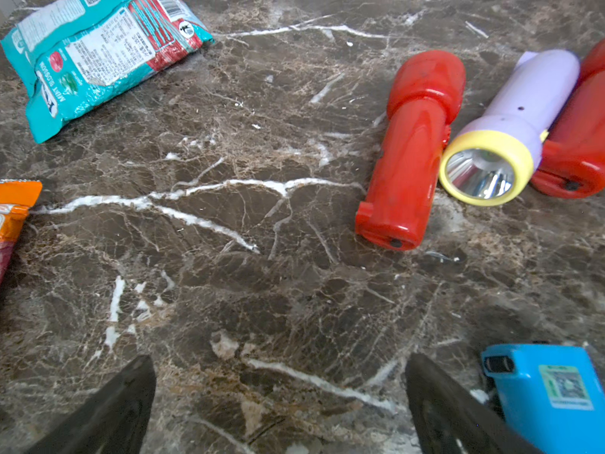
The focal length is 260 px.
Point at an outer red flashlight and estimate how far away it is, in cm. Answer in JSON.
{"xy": [425, 96], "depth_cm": 16.2}
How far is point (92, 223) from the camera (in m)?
0.179
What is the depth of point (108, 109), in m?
0.218
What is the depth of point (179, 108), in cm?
21.5
